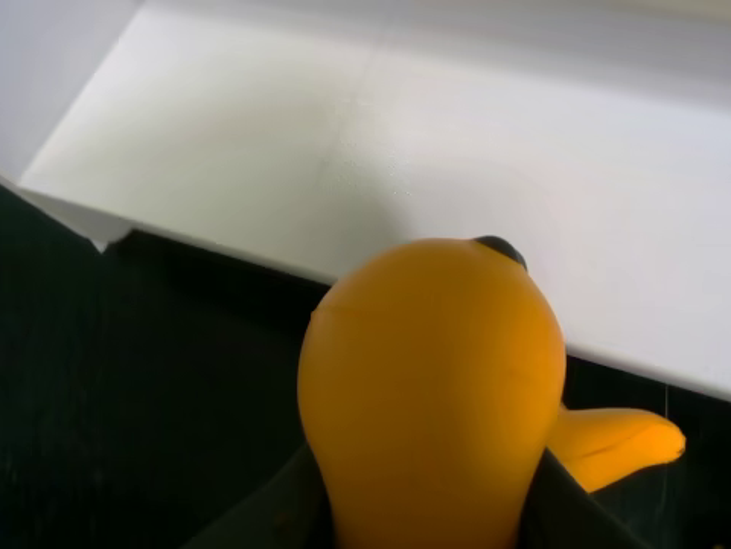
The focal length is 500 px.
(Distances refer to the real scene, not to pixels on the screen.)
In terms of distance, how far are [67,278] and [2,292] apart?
0.049 m

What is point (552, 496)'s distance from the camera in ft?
0.218

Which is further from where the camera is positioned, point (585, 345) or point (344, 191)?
point (344, 191)

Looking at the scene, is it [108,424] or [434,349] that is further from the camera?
[108,424]

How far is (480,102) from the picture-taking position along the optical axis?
25.0 centimetres

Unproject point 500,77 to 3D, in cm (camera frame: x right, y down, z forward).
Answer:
(7.1, -10.4, 25.4)

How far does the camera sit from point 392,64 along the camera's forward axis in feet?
0.886

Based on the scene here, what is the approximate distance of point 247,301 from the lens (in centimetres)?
33.8

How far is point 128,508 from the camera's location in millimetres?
294

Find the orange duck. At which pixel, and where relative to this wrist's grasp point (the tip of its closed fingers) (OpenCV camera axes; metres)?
[434, 397], offset (0.003, -0.018, -0.024)

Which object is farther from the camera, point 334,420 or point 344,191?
point 344,191

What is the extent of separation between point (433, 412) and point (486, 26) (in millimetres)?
259

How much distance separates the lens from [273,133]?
26.5 cm

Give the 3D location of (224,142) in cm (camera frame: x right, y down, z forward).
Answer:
(-7.4, -7.0, 26.8)

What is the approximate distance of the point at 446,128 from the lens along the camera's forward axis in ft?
0.812

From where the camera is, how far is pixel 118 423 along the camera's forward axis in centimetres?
31.7

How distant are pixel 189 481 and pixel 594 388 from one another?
24.2 cm

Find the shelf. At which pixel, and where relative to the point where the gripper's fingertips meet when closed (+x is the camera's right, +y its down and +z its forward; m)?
[609, 183], offset (0.106, -0.078, 0.124)

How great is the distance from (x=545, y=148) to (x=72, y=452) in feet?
1.071
